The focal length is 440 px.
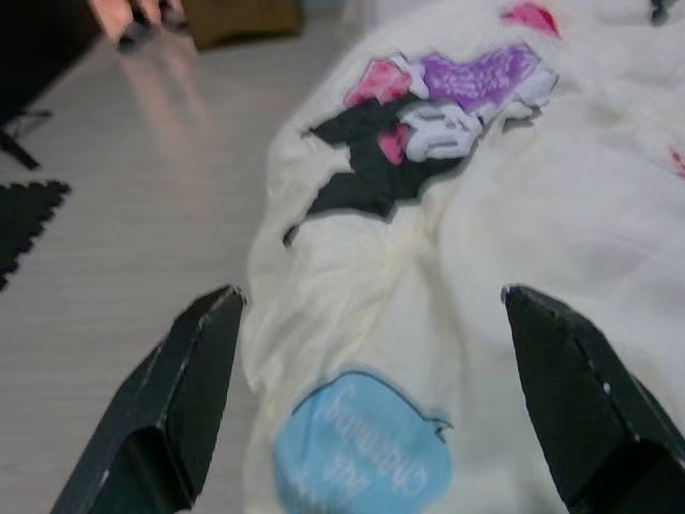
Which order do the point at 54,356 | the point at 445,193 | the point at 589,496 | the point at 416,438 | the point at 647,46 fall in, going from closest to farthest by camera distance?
1. the point at 589,496
2. the point at 416,438
3. the point at 445,193
4. the point at 647,46
5. the point at 54,356

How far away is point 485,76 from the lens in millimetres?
416

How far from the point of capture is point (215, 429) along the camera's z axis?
86 millimetres

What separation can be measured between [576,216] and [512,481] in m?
0.149

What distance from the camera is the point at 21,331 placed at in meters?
0.937

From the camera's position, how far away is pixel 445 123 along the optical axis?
1.223 feet

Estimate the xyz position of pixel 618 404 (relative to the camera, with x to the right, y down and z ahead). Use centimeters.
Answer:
(4.3, 2.4, 7.0)

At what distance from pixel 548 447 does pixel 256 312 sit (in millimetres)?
232

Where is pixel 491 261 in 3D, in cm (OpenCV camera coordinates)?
(7.8, 0.3, 23.9)

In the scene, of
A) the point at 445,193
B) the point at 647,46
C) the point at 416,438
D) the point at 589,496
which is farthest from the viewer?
the point at 647,46

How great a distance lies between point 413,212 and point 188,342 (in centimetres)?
24.6

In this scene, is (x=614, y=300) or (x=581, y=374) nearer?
(x=581, y=374)

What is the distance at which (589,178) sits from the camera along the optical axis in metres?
0.261

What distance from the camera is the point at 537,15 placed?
1.676 ft

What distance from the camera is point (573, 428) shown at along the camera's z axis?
0.079 metres

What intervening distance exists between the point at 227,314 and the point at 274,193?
315 mm

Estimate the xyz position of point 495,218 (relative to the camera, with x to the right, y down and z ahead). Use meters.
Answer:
(0.087, -0.022, 0.260)

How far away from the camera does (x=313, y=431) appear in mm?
213

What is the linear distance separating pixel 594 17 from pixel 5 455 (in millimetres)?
1155

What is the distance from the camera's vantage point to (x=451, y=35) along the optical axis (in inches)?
18.91

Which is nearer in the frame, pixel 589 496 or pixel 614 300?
pixel 589 496

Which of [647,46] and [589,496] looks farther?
[647,46]

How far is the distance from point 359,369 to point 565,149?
0.641 feet
